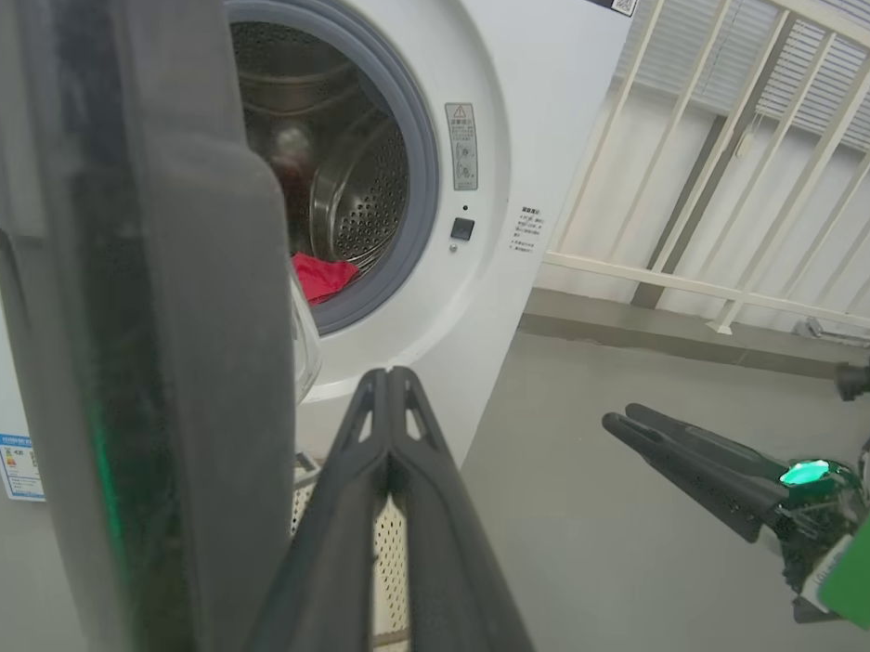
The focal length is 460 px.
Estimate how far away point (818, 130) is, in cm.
133.5
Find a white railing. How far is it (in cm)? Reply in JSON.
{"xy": [741, 293], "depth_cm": 159.1}
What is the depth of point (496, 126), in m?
0.440
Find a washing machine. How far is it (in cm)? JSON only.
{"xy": [419, 88], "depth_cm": 42.7}
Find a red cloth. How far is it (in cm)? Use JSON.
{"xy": [324, 277], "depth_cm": 58.3}
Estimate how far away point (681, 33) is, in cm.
121.6
